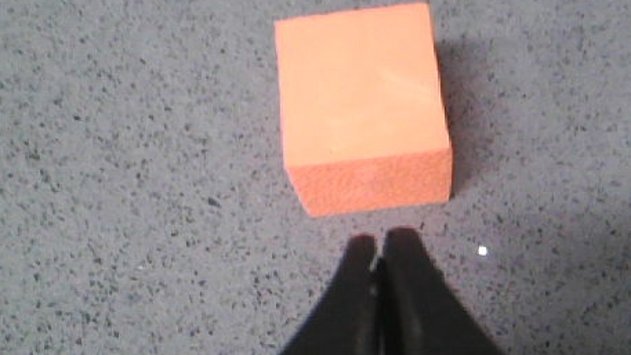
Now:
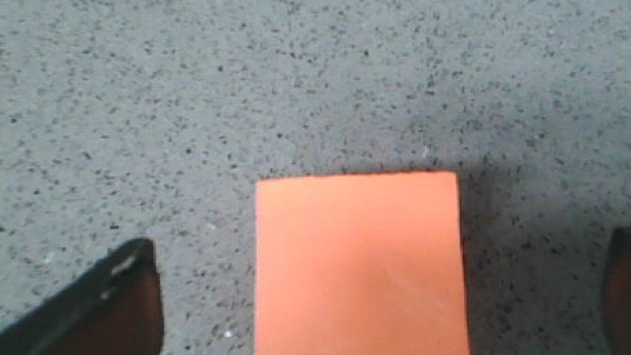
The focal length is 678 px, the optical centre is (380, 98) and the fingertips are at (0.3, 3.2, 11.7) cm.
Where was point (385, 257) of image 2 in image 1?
[376, 61]
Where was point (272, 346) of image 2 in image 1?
[295, 123]
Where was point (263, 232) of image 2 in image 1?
[282, 55]
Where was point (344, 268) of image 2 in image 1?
[345, 71]
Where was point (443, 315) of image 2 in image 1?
[423, 95]
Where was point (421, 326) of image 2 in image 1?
[407, 104]
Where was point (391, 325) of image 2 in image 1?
[383, 104]
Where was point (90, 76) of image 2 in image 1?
[140, 5]
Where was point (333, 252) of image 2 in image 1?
[336, 61]
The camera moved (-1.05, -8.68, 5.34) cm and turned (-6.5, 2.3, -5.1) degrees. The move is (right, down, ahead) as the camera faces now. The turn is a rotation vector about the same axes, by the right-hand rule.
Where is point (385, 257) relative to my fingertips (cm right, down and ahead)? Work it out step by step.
In image 1: (376, 61)
Lens distortion: small
With the camera's turn undone = (376, 61) rotated by (6.5, -2.3, 5.1) degrees = (355, -18)
Disparity in y = -18 - 257 = -275 px
Pixels from centre = -18 - 98 = -116 px
Depth = (focal length · move down - pixels from centre · move ahead) / disparity = (678 · (-8.68) - (-116) · 5.34) / (-275) = (-5885.04 - (-619.44)) / (-275) = -5265.6 / (-275) = 19.1 cm
Right of the camera = (x - centre x) · depth / focal length = (385 - 380) · 19.1 / 678 = 0.1 cm
Down from the camera = (y - centre y) · depth / focal length = (257 - 98) · 19.1 / 678 = 4.5 cm
From the fingertips = (right, down, depth) - fingertips = (0.1, 4.5, 19.1) - (0.3, 3.2, 11.7) = (-0.2, 1.3, 7.4) cm
Is that point where the fingertips would close? no
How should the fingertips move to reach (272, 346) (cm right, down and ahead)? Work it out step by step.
In image 1: (295, 123)
Lens distortion: small
With the camera's turn undone = (295, 123) rotated by (6.5, -2.3, 5.1) degrees = (268, 37)
Disparity in y = 37 - 346 = -309 px
Pixels from centre = 37 - 98 = -61 px
Depth = (focal length · move down - pixels from centre · move ahead) / disparity = (678 · (-8.68) - (-61) · 5.34) / (-309) = (-5885.04 - (-325.74)) / (-309) = -5559.3 / (-309) = 18.0 cm
Right of the camera = (x - centre x) · depth / focal length = (272 - 380) · 18.0 / 678 = -2.9 cm
Down from the camera = (y - centre y) · depth / focal length = (346 - 98) · 18.0 / 678 = 6.6 cm
From the fingertips = (right, down, depth) - fingertips = (-2.9, 6.6, 18.0) - (0.3, 3.2, 11.7) = (-3.2, 3.4, 6.3) cm
Is that point where the fingertips would close? no
